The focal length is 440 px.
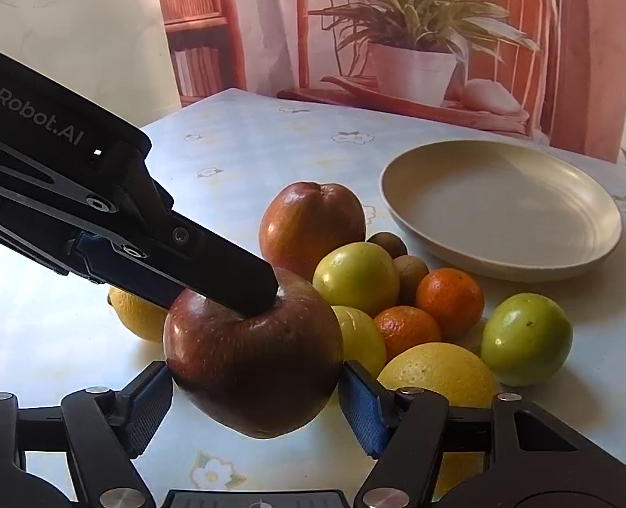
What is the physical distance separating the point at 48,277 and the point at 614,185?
0.555 metres

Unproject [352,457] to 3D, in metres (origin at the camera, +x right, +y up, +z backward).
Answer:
(0.020, -0.093, -0.191)

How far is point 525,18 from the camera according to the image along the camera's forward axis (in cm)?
50.9

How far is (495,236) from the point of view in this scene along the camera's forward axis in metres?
0.328

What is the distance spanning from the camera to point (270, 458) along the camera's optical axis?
0.639 feet

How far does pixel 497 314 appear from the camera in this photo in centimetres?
21.1

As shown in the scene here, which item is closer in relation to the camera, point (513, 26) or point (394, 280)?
point (394, 280)

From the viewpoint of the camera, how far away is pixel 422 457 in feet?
0.233

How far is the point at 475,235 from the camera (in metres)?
0.330

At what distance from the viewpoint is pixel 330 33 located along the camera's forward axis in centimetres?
68.6

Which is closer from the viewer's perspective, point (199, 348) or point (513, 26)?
point (199, 348)

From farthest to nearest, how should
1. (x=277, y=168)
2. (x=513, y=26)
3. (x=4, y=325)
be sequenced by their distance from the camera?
(x=513, y=26)
(x=277, y=168)
(x=4, y=325)

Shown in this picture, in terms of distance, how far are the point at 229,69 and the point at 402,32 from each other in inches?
14.44

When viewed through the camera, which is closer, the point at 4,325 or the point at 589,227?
the point at 4,325

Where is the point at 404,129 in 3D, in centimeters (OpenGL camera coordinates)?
(11.3, 15.0, -52.5)

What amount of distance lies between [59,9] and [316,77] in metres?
0.695

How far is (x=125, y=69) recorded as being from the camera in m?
1.034

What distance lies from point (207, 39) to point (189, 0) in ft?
0.305

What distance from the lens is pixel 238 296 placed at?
111 mm

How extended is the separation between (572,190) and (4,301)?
0.497m

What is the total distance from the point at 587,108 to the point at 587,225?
12.94 inches

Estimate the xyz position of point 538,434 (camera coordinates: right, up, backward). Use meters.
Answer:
(0.047, -0.036, -0.078)

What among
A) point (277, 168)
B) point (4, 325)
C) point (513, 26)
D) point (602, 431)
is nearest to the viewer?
point (602, 431)
